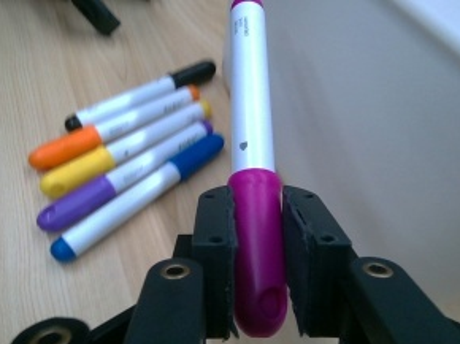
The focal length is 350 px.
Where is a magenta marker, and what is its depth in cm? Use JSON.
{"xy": [254, 186], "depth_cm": 10.9}
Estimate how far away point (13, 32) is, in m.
0.31
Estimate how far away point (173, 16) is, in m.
0.36
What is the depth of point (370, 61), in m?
0.14
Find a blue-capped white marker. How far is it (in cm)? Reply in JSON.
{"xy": [175, 170], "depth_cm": 22.9}
